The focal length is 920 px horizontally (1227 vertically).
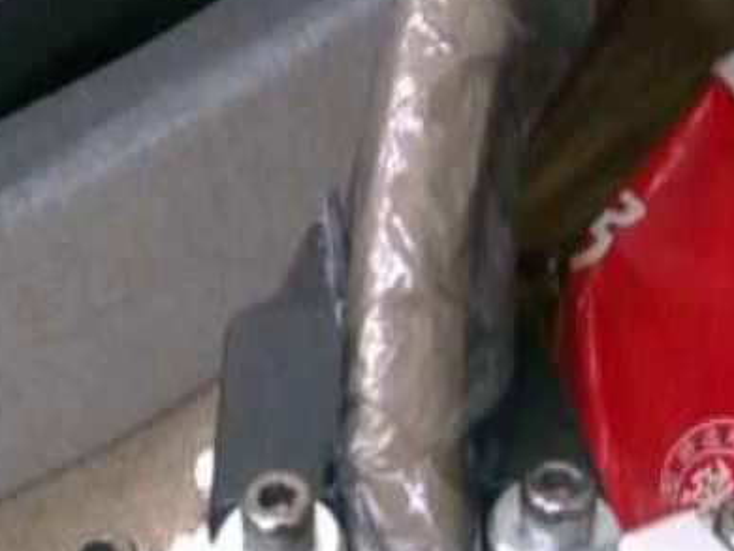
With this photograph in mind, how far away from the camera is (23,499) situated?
53.6 centimetres

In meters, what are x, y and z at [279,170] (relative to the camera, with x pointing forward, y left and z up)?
(0.479, 0.046, 0.041)

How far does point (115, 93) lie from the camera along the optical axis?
43.4 centimetres

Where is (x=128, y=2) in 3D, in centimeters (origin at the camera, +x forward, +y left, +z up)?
(41.2, 10.9, 9.3)

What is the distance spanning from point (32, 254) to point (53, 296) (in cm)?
2.4

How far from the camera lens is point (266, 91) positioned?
0.450 meters

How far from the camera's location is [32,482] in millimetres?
534

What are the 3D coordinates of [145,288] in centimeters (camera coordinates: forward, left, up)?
(47.4, 11.5, -0.5)

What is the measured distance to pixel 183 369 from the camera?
52.0cm

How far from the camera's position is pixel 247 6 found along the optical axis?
453mm

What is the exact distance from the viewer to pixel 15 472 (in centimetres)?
50.3

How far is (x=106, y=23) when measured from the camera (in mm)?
413

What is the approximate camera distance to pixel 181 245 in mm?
470
